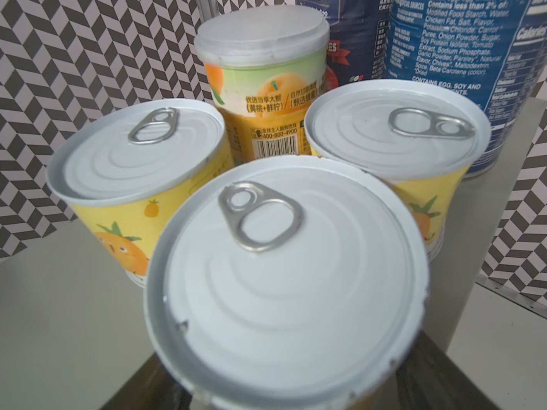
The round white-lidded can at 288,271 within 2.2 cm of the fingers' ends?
Nope
